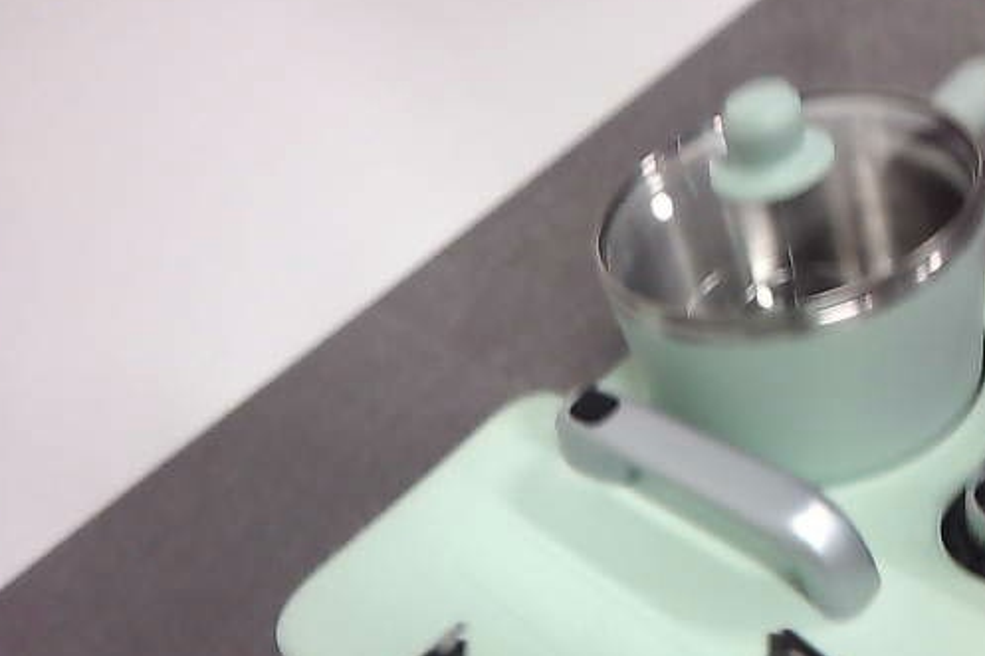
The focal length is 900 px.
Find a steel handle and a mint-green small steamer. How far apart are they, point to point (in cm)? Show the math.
Steel handle: at (732, 496), depth ≈ 29.3 cm
Mint-green small steamer: at (811, 357), depth ≈ 32.6 cm
Gap in the image plane ≈ 5.9 cm
Depth gap = 32.6 − 29.3 = 3.3 cm
Total distance = √(gap in the image plane² + depth gap²) = √(5.9² + 3.3²) = 6.8 cm
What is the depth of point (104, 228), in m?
0.573
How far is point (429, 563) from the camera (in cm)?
37.1
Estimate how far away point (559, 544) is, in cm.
35.5
